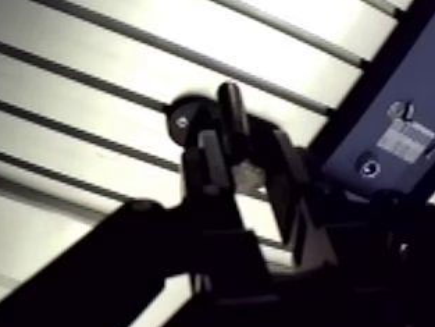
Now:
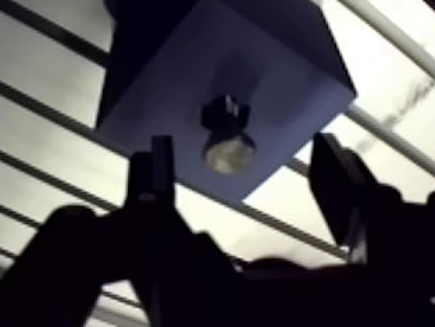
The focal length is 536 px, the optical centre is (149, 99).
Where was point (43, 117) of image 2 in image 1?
out of view
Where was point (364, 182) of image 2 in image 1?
on the gripper
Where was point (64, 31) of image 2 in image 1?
out of view
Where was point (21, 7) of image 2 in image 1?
out of view
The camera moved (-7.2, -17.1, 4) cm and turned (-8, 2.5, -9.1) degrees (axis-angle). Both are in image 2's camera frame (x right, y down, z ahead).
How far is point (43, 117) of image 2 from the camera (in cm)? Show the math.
Match in image 1: out of view, so can't triangulate
Depth ≈ 30.2 cm
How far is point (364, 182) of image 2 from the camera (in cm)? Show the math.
Match in image 1: it moves with the camera, so can't triangulate
Depth ≈ 13.9 cm
